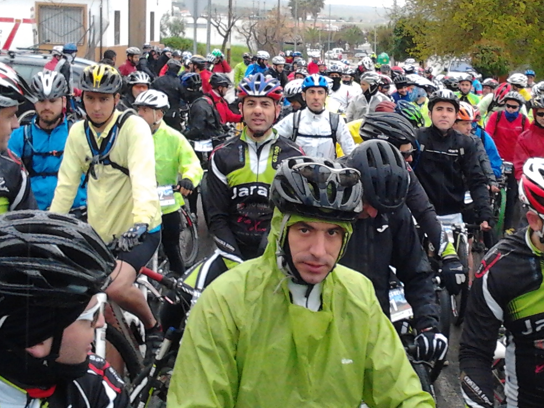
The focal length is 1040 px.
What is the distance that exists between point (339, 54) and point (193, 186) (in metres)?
43.6

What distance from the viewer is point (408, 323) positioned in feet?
20.2

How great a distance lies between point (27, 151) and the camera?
827 centimetres

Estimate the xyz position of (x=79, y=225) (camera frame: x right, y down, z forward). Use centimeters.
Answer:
(-48, 5, 265)

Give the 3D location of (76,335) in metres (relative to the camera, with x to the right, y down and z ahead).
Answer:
(-0.47, 0.32, 2.57)

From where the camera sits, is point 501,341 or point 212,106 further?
point 212,106

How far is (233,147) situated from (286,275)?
3908 mm

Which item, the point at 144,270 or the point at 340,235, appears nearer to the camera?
the point at 340,235

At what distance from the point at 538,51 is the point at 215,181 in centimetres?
2112

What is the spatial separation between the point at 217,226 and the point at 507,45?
21534 millimetres

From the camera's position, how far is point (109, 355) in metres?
6.81

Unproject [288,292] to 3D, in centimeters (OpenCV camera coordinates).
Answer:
(5, 29, 341)

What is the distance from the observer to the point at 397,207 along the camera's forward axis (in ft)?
18.7

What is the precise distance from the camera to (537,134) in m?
11.7

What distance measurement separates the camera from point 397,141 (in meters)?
7.97

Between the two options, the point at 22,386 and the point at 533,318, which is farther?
the point at 533,318

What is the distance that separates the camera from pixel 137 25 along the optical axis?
6804 cm

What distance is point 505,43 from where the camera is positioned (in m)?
26.7

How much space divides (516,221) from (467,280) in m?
3.63

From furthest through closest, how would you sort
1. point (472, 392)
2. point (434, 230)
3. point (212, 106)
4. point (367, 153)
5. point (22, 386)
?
point (212, 106)
point (434, 230)
point (367, 153)
point (472, 392)
point (22, 386)

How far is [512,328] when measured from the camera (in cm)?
442

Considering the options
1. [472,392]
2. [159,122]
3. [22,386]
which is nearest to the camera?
[22,386]

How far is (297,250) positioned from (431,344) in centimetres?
217
